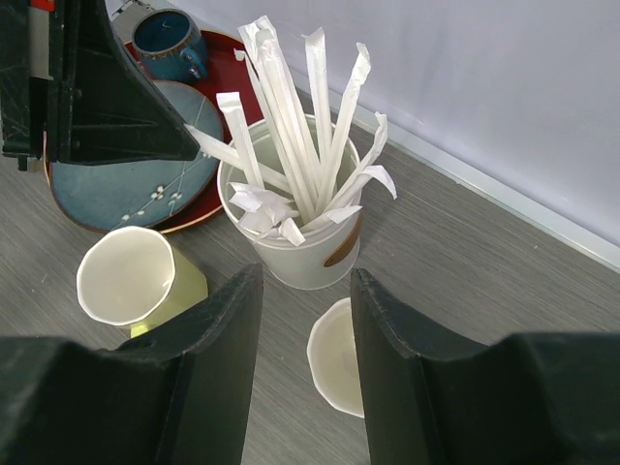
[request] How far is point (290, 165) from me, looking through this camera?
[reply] 30.4 centimetres.
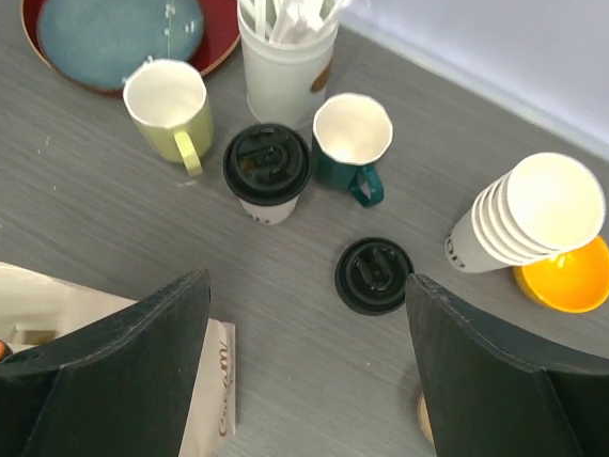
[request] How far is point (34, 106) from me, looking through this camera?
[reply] 54.8 centimetres.
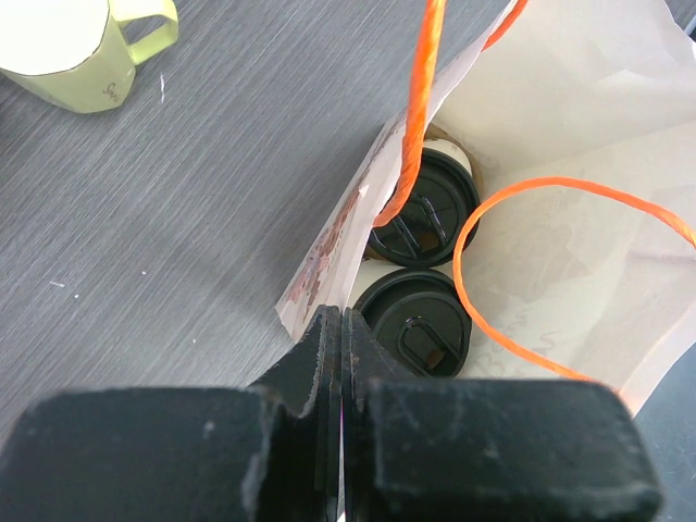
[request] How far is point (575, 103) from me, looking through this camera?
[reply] 24.3 centimetres.
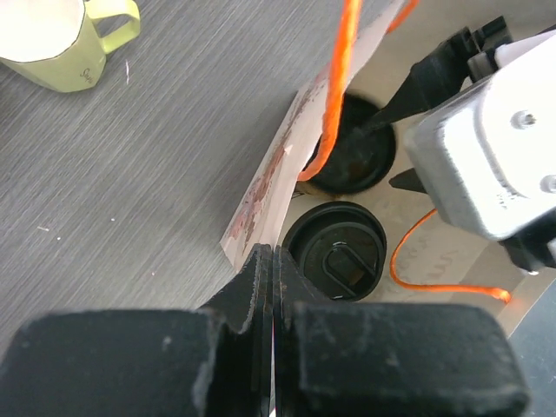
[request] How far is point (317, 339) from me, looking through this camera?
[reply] 3.3 centimetres.
